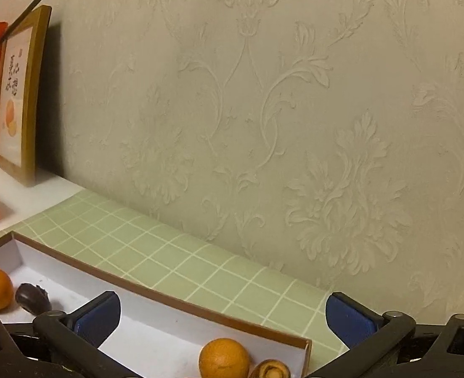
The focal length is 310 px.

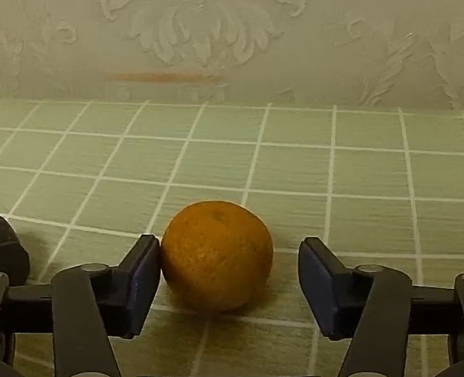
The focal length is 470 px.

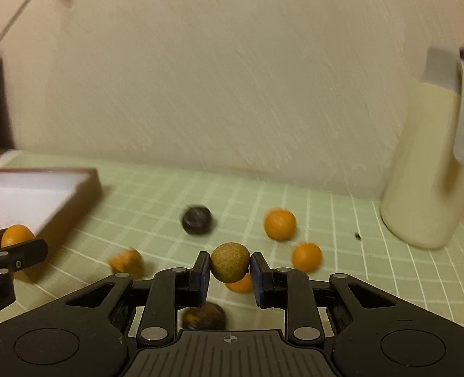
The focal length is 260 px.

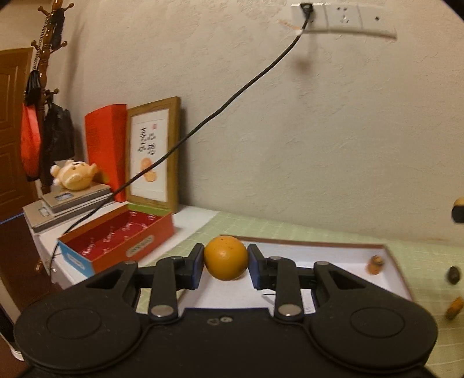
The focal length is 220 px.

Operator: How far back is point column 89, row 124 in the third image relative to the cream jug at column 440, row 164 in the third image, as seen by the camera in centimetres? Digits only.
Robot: 28.2
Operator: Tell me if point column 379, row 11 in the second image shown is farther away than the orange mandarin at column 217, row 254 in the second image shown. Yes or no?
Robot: yes
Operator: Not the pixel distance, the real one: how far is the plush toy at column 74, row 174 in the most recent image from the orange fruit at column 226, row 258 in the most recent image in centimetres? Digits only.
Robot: 80.3
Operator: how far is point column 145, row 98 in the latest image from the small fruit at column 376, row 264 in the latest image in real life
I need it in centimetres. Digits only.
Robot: 84.1
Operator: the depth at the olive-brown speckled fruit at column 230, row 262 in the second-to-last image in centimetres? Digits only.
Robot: 13.2
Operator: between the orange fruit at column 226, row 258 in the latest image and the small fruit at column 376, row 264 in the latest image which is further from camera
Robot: small fruit
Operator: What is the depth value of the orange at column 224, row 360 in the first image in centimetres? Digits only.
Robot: 19.4
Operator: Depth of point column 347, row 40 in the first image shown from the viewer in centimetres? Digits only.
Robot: 25.9
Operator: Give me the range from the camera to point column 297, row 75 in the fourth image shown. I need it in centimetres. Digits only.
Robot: 44.5
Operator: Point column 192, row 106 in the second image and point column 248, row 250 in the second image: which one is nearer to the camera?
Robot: point column 248, row 250 in the second image
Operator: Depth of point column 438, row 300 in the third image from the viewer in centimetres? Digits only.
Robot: 21.6
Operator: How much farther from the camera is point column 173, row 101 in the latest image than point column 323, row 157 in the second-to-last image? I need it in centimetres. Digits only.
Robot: 15.4
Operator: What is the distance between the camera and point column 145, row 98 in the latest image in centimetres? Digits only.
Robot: 69.3
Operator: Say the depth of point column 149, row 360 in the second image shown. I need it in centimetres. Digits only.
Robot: 15.9
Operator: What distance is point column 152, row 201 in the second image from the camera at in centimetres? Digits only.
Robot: 22.3
